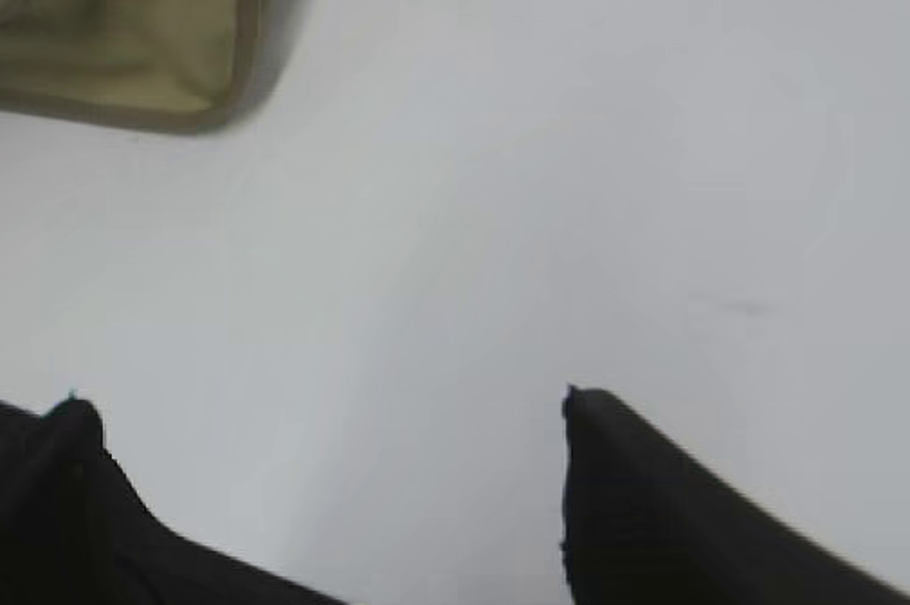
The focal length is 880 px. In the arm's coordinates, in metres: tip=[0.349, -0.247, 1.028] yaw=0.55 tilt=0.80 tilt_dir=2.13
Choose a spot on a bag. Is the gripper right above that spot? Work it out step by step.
Bag: at (38, 9)
Where the gripper would land: (338, 573)
Error right in the image ≈ -0.128 m
Error up in the image ≈ 0.236 m
Image right, in the arm's axes = (cos(yaw), sin(yaw)) = (cos(0.55), sin(0.55)) = (0.853, 0.523)
Image up, in the arm's axes = (-sin(yaw), cos(yaw)) = (-0.523, 0.853)
Move = error right × image right + error up × image up = -0.128 × (0.853, 0.523) + 0.236 × (-0.523, 0.853) = (-0.233, 0.134) m
New position = tip + move = (0.349, -0.247) + (-0.233, 0.134) = (0.116, -0.113) m
Length of the move = √((-0.233)² + 0.134²) = 0.269 m
Lined up (within 0.02 m)? 0.269 ≥ 0.02, so no
